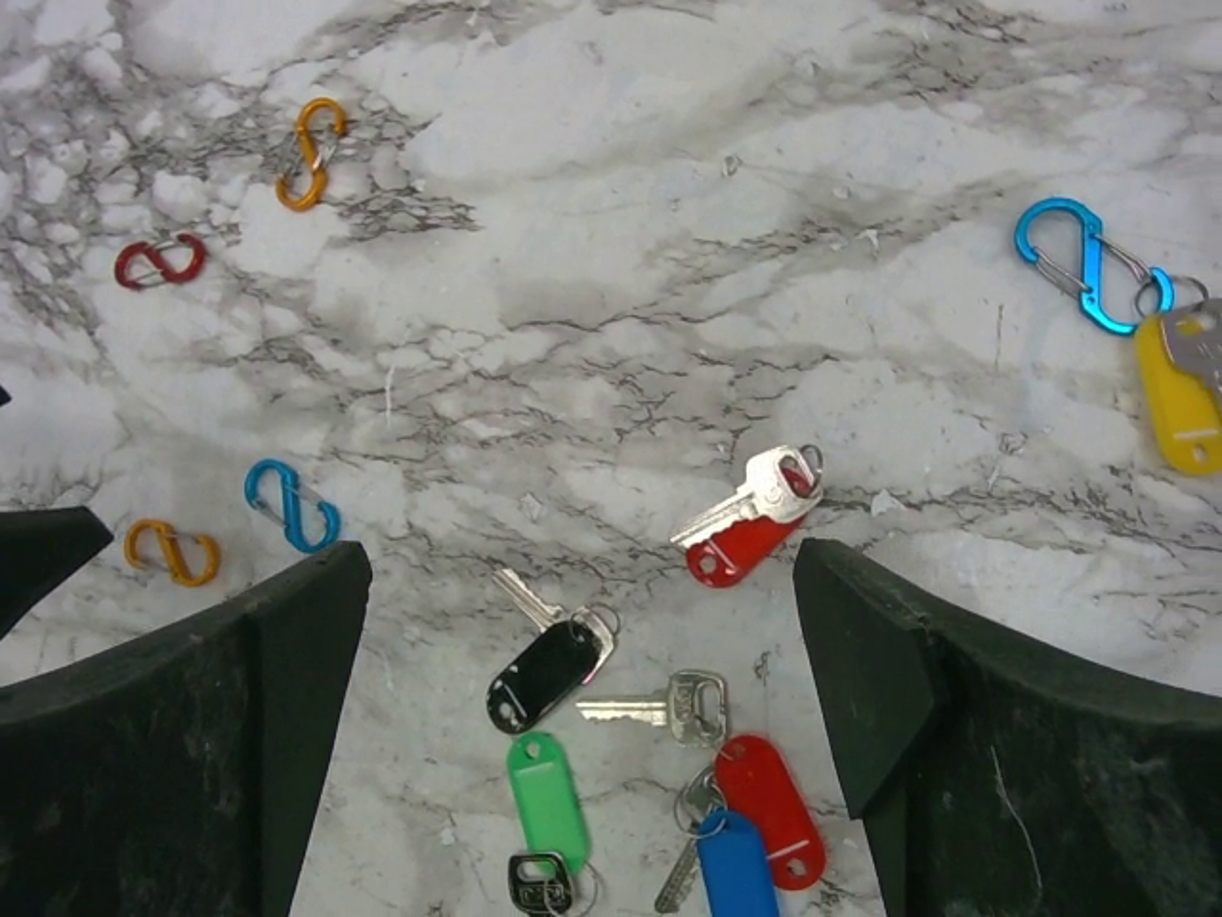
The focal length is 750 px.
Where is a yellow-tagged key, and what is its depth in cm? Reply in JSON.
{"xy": [1184, 392], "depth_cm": 21.4}
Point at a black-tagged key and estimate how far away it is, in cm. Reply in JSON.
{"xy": [545, 673], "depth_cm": 26.3}
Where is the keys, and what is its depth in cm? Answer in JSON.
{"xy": [550, 791], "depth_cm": 25.9}
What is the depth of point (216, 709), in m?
0.091
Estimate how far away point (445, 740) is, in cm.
27.7
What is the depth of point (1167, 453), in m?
0.213
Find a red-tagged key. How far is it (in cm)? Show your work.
Position in the image: (749, 537)
Edges: (693, 575), (818, 449)
Size in the image = √((818 − 693)² + (575 − 449)²) = 177 px
Actual size ≈ 6.0 cm
Depth = focal length × actual size ÷ size in the image = 750 × 6.0 ÷ 177 = 25.4 cm
